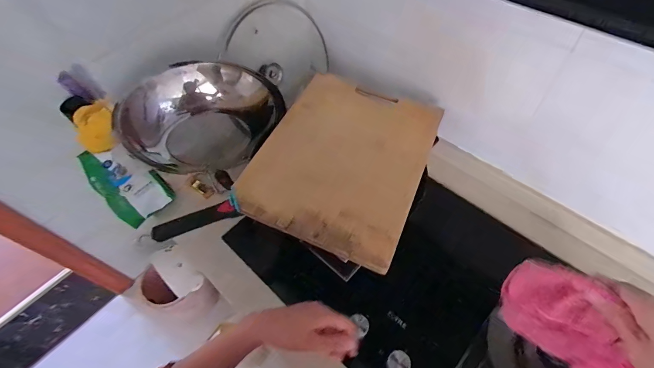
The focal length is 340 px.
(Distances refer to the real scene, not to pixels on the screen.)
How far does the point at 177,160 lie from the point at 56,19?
0.323m

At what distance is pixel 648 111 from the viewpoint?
64.4cm

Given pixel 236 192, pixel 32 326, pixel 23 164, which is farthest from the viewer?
pixel 32 326

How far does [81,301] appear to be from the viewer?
1478mm

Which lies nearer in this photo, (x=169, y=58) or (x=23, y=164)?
(x=169, y=58)

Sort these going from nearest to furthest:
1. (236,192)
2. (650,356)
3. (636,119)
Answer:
1. (650,356)
2. (236,192)
3. (636,119)

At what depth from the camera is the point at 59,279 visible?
57.38 inches

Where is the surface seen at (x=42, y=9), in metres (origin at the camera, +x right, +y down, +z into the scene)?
(-0.434, -0.266, 0.518)

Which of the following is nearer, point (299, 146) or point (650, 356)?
point (650, 356)

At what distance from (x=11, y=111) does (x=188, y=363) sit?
0.833 meters

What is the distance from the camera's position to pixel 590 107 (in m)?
0.700

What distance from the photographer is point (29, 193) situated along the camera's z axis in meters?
1.162

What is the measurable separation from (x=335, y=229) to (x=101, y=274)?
1441 mm

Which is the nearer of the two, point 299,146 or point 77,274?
point 299,146

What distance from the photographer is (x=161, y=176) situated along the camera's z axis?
80.6 cm

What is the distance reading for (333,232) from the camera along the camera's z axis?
549mm

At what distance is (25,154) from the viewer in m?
1.015

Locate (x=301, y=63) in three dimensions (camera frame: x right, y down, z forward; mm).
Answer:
(-65, -309, 868)

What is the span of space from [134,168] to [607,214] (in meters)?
1.049

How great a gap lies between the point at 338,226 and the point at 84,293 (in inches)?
58.69

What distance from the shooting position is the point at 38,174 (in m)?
1.109

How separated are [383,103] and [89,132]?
0.746 m

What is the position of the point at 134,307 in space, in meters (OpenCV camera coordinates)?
(-0.767, 0.491, 1.350)
